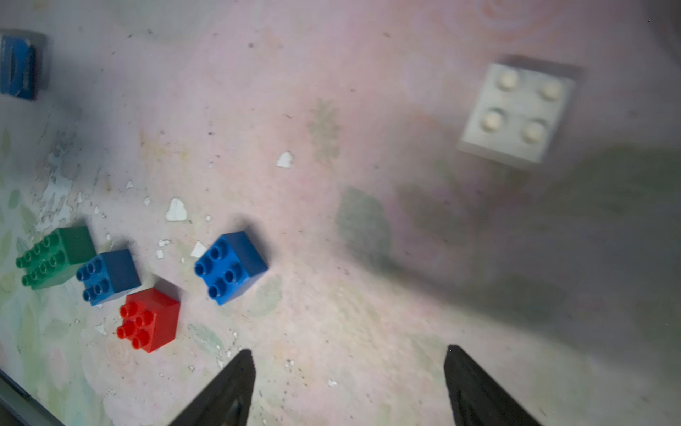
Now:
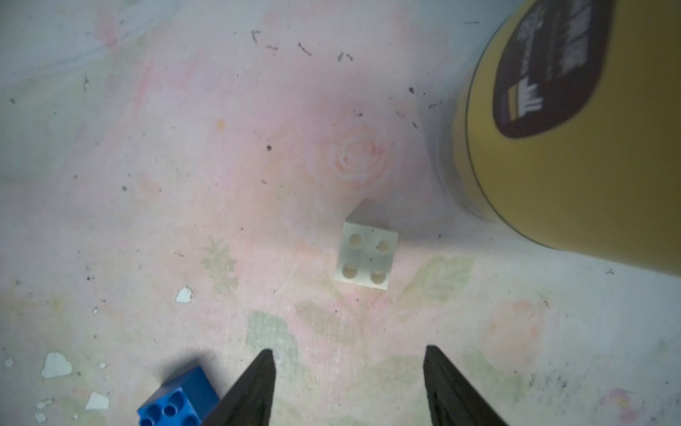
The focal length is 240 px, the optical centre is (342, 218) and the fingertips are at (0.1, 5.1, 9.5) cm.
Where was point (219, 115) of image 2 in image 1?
out of view
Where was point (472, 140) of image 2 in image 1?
out of view
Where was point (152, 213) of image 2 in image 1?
[270, 71]
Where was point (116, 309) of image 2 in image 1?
[226, 166]
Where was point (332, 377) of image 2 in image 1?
[426, 285]
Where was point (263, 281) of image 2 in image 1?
[365, 153]
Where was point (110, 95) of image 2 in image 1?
out of view
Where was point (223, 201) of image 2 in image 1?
[339, 58]
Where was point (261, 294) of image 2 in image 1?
[361, 169]
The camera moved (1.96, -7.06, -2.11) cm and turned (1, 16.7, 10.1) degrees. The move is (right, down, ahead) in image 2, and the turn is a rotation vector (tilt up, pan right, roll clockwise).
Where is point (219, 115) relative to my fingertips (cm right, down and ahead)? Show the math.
Same point in image 1: out of view, so can't triangulate
Estimated depth ~ 15.3 cm
Right of the camera ~ -7.9 cm
Down from the camera ~ -6.1 cm
Offset = (right, down, depth) - fingertips = (-7.9, -6.1, 15.3) - (0.1, 5.1, 9.5) = (-8.0, -11.2, 5.8) cm
If I closed now, would that point be between the fingertips? no
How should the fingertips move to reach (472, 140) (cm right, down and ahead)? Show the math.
Same point in image 1: out of view, so can't triangulate
Estimated depth ~ 10.3 cm
Right of the camera ~ 5.6 cm
Down from the camera ~ -3.1 cm
Offset = (right, down, depth) - fingertips = (5.6, -3.1, 10.3) - (0.1, 5.1, 9.5) = (5.5, -8.2, 0.8) cm
If I closed now, would that point be between the fingertips? no
